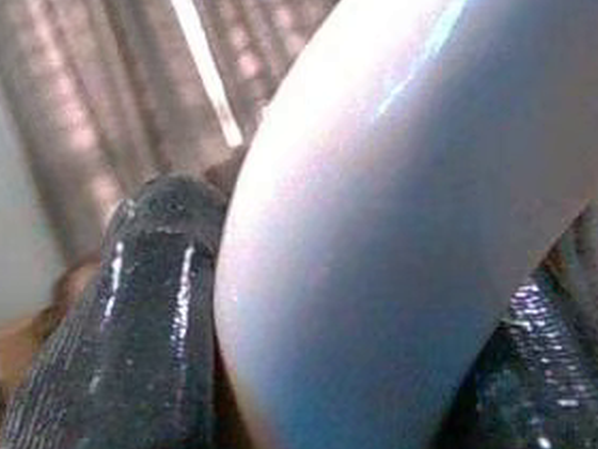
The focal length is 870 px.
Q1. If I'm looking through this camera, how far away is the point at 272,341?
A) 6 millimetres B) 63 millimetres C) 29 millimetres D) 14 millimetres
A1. B

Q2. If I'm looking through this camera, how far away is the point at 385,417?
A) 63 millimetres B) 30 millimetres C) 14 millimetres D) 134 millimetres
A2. A

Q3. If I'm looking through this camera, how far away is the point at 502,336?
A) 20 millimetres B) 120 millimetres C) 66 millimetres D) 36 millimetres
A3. C

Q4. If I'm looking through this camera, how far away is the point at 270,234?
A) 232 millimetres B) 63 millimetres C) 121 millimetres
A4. B

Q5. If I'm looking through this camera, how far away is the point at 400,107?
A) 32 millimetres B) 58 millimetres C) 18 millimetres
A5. B

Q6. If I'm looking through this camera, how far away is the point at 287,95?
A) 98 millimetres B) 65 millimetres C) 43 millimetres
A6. B

